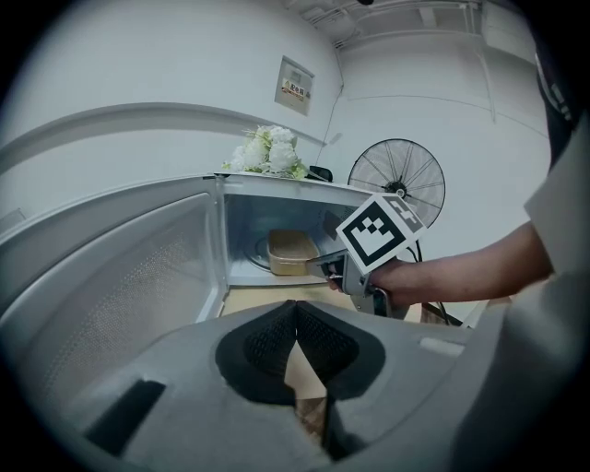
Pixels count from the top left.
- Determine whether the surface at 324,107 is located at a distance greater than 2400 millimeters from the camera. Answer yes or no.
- no
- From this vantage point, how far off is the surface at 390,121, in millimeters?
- The camera is 1059 millimeters from the surface at 390,121.
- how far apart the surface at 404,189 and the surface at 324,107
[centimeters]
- roughly 136.3 centimeters
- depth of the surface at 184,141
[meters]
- Its depth is about 0.785 meters.
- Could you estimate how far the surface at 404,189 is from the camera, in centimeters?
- The camera is 84.3 centimeters from the surface at 404,189.
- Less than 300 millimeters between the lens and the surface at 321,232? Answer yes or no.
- no
